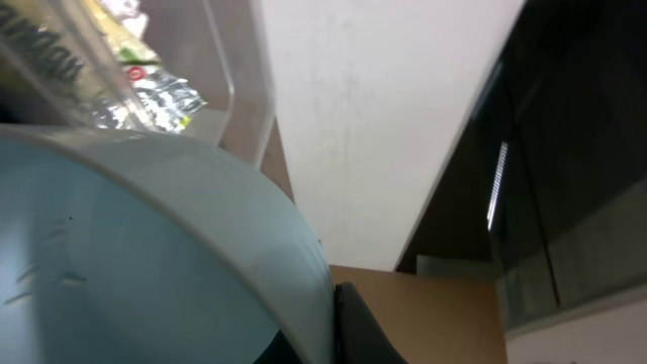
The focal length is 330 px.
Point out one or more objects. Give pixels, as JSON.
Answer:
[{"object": "small light blue bowl", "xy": [132, 264]}]

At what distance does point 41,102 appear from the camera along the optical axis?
0.455 feet

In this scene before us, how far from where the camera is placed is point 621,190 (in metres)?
1.399

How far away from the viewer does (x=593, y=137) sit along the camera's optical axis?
1.521m

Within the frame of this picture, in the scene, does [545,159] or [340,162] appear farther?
[545,159]

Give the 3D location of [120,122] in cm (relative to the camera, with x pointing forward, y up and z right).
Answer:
(16.8, 3.1, -10.6)

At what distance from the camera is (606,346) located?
4.544ft

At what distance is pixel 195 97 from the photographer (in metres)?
0.203

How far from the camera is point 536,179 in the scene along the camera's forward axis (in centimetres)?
183.4

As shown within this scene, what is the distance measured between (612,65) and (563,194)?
2.056ft

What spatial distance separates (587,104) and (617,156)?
0.294 meters

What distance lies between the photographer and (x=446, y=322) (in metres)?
1.255

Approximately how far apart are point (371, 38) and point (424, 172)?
0.361 metres

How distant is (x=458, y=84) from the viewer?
53.9 cm

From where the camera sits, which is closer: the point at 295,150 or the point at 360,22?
the point at 360,22

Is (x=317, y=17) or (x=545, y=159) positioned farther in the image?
(x=545, y=159)

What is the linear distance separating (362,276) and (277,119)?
0.905 meters

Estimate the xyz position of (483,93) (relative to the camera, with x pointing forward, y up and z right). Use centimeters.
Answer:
(54.8, 14.9, 26.4)
